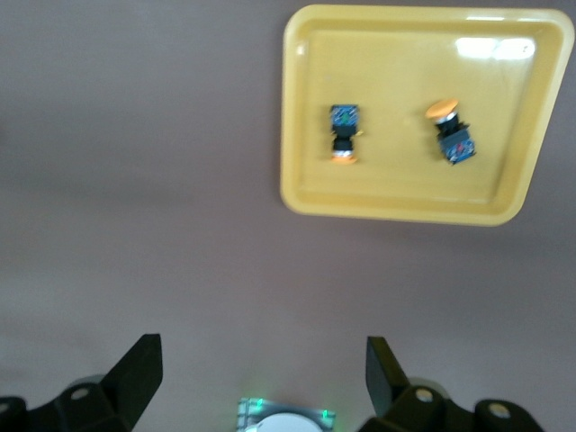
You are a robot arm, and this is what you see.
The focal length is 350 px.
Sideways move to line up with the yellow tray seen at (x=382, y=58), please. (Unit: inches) For the yellow tray seen at (x=382, y=58): 5.2 in right.
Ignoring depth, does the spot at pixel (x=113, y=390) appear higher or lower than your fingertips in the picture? In the picture, the spot at pixel (x=113, y=390) appears lower than the fingertips.
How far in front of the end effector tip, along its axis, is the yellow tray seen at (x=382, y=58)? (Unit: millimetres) 309 mm or so.
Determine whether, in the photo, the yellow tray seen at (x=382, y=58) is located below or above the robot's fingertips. In the photo, the yellow tray seen at (x=382, y=58) is above the robot's fingertips.
